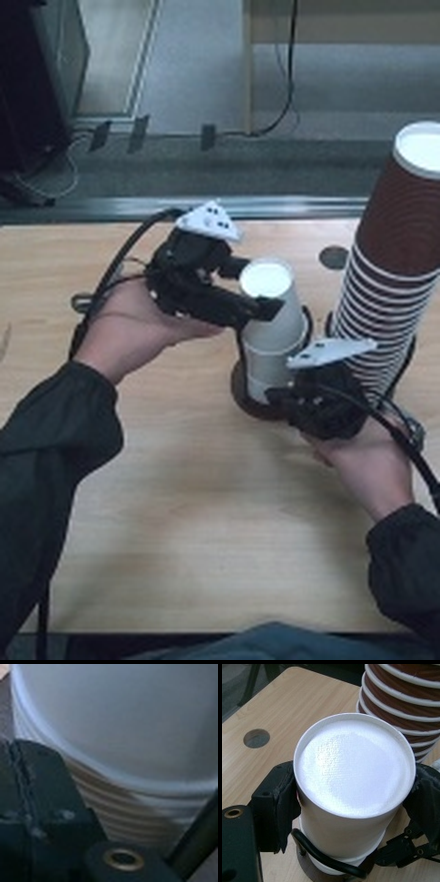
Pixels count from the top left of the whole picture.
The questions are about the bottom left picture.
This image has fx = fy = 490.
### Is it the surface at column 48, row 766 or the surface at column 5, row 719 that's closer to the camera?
The surface at column 48, row 766 is nearer.

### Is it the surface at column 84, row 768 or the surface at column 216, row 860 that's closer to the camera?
The surface at column 84, row 768 is nearer.

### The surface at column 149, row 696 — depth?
I'd estimate 0.091 metres.

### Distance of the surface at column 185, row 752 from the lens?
About 0.091 metres.

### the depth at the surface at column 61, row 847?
Around 0.078 metres.

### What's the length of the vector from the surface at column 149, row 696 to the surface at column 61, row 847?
It comes to 0.032 metres.

